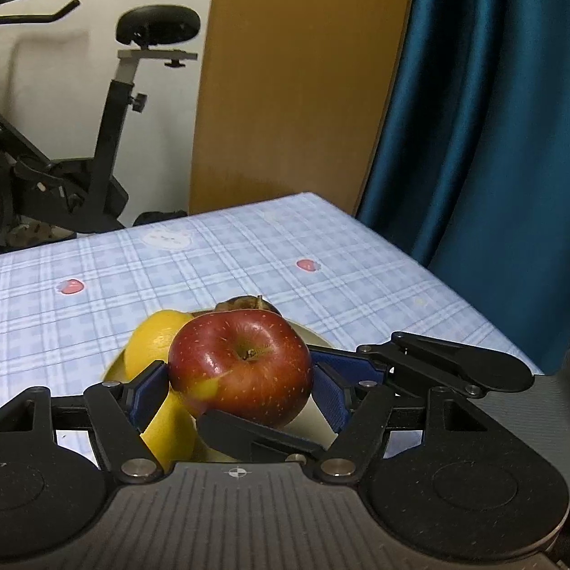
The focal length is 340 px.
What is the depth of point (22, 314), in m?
0.277
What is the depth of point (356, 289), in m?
0.375
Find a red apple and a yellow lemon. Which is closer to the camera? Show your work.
Red apple: at (243, 362), depth ≈ 12.9 cm
Yellow lemon: at (149, 342), depth ≈ 21.2 cm
Compare the depths: 12.9 < 21.2
Answer: red apple
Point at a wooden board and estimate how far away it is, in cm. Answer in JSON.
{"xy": [298, 66], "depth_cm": 44.5}
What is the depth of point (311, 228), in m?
0.474
